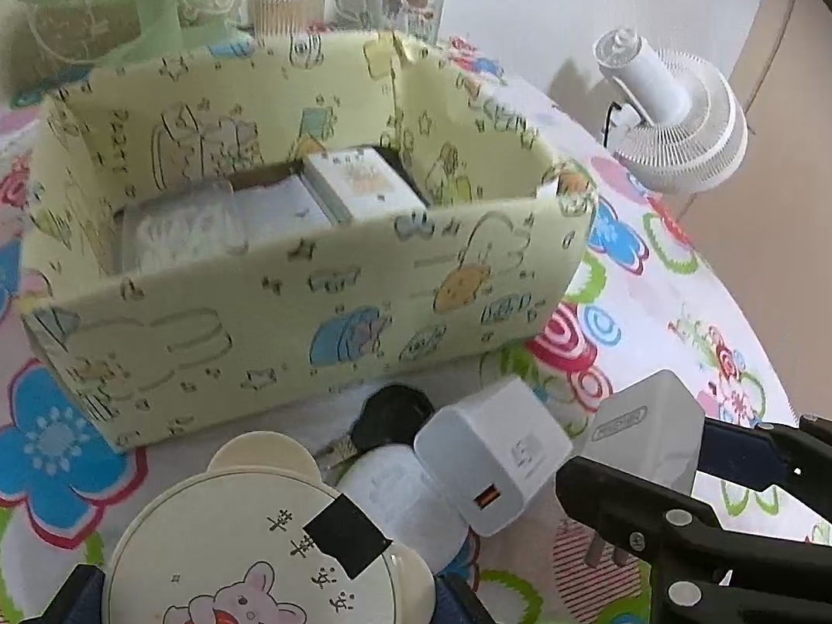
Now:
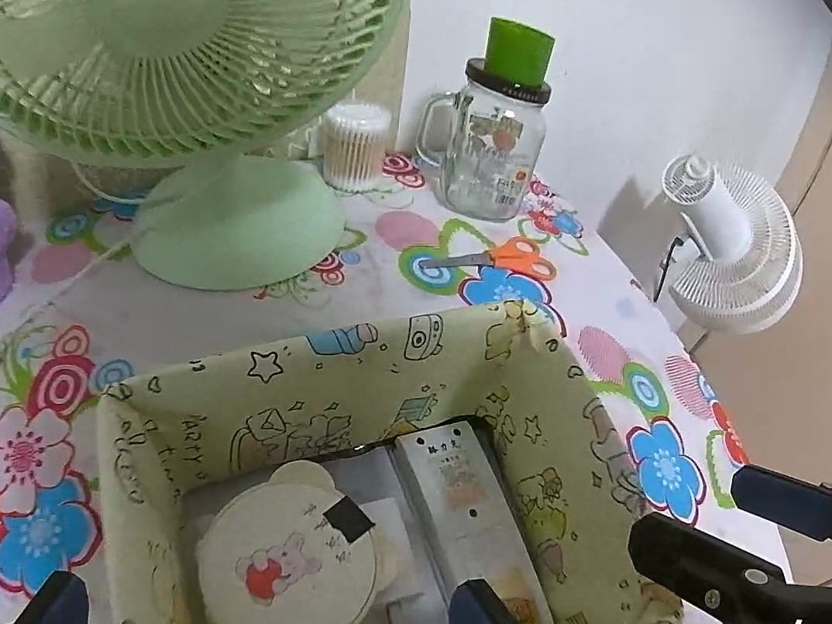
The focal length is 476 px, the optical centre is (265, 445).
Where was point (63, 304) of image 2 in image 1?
[23, 142]
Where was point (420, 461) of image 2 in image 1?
[328, 168]
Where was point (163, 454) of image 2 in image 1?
[95, 161]
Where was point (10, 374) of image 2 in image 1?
out of view
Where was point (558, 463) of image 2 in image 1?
[450, 137]
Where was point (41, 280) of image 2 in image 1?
[3, 131]
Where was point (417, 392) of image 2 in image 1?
[313, 102]
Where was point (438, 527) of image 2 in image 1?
[348, 204]
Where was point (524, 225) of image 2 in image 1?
hidden
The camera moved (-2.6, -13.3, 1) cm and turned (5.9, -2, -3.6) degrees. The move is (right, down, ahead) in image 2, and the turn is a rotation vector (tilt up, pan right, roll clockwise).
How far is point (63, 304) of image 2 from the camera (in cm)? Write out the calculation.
In image 1: (23, 142)
Lens distortion: too large to triangulate
Estimated depth ≈ 33.1 cm
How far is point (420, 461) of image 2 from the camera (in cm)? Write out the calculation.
In image 1: (328, 168)
Lens distortion: too large to triangulate
Estimated depth ≈ 22.8 cm
